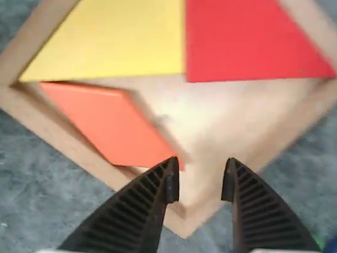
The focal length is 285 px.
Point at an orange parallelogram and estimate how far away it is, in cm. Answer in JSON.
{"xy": [111, 123], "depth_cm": 13.4}
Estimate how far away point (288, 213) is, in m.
0.092
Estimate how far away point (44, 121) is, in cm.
13.2
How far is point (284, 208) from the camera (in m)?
0.094
